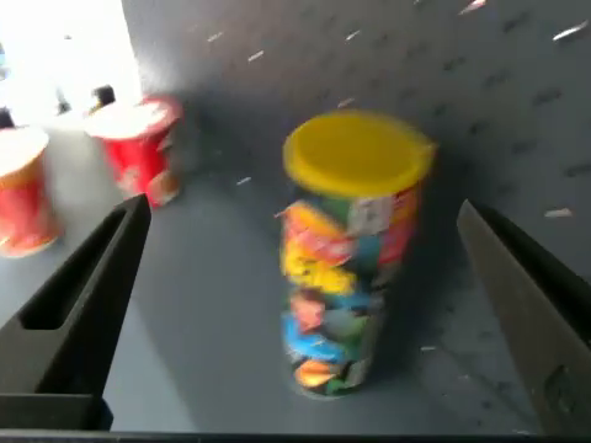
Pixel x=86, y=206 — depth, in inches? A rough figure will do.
19 in

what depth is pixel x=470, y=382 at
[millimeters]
295 mm

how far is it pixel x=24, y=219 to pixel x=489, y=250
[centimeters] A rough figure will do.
43 cm

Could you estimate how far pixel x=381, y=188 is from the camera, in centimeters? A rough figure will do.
20 cm

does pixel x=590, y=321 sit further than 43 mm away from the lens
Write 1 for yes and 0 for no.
1

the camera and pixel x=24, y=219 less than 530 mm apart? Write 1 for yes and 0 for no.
1

